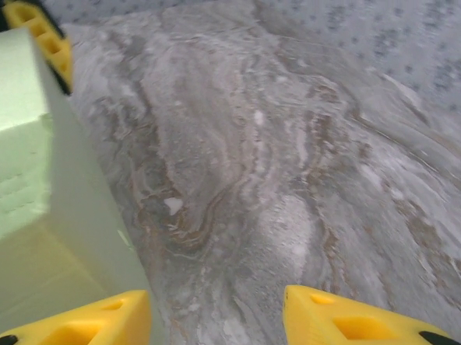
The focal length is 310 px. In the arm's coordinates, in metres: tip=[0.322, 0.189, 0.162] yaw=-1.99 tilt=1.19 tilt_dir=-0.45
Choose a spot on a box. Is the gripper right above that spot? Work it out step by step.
Box: at (17, 171)
Going straight down, the gripper lands: below the picture
Error right in the picture ≈ -0.069 m
Error up in the picture ≈ 0.037 m
Picture right, in the arm's axes = (cos(yaw), sin(yaw)) = (cos(-1.99), sin(-1.99)) = (-0.407, -0.913)
Picture up, in the arm's axes = (-sin(yaw), cos(yaw)) = (0.913, -0.407)
Move = error right · picture right + error up · picture up = -0.069 · (-0.407, -0.913) + 0.037 · (0.913, -0.407) = (0.062, 0.048) m
Goal = tip + move = (0.322, 0.189) + (0.062, 0.048) = (0.384, 0.237) m
Distance to move = √(0.062² + 0.048²) = 0.078 m
Lined up (within 0.02 m)? 0.078 ≥ 0.02, so no
